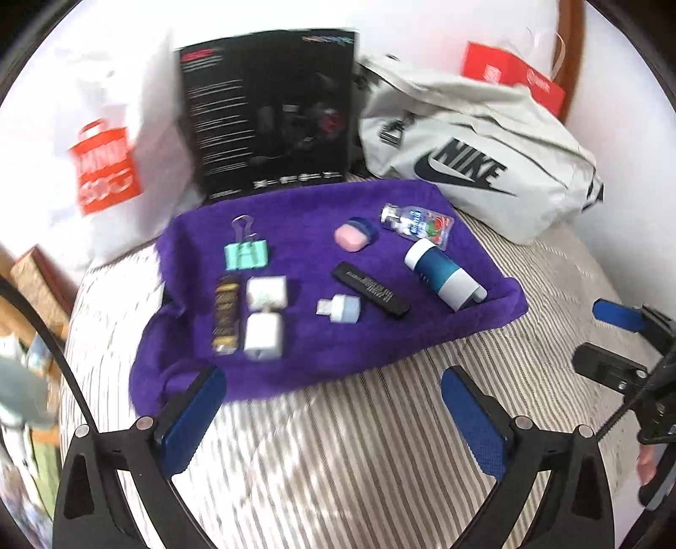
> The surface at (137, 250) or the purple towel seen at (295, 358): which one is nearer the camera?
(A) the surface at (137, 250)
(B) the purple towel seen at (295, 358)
B
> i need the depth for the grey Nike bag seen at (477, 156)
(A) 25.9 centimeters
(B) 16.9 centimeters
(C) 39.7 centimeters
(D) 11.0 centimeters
A
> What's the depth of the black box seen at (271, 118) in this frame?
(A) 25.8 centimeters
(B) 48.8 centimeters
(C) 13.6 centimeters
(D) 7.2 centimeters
A
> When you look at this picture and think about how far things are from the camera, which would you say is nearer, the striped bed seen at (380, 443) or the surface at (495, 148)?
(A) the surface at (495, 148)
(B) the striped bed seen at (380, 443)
B
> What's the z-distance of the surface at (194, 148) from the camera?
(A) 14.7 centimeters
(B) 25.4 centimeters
B
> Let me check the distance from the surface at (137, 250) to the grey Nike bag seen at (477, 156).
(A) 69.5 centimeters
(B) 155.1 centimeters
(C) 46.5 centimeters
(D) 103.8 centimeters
C
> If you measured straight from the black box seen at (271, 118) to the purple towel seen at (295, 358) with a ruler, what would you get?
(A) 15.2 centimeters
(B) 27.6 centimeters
B
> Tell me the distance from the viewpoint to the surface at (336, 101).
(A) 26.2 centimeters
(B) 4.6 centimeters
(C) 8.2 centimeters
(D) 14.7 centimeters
A
